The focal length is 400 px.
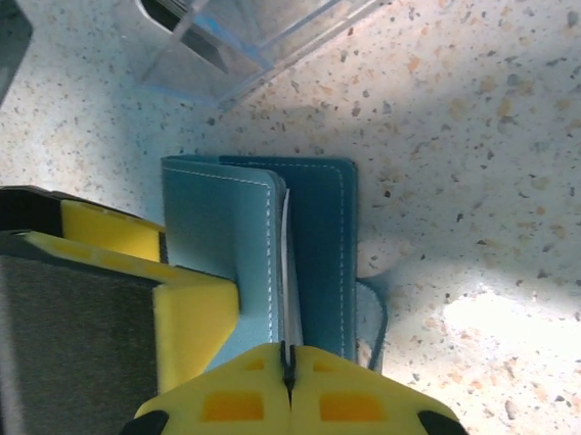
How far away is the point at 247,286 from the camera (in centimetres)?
12.7

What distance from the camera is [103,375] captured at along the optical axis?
0.09 metres

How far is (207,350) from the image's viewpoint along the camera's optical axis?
4.46 inches

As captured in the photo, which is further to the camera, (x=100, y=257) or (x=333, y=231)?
(x=333, y=231)

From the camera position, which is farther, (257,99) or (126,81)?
(126,81)

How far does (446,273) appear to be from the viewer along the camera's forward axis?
12.0 centimetres

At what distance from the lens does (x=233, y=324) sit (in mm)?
129

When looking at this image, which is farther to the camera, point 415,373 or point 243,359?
point 415,373

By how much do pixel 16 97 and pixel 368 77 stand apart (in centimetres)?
24.0

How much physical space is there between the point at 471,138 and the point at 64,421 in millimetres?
123

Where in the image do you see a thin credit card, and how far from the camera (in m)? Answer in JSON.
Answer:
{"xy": [284, 266], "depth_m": 0.119}

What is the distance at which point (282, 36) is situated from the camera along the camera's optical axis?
12.8 centimetres

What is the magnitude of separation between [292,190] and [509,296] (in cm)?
7.1

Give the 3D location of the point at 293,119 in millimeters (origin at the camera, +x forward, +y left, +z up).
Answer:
(137, -1, 33)

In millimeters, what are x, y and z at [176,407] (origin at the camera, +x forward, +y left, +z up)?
(64, 18, -31)

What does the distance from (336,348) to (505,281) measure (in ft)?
0.19

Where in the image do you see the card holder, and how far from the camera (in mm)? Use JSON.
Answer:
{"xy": [218, 234], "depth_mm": 130}

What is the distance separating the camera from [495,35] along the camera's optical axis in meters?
0.10

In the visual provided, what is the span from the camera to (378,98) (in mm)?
118
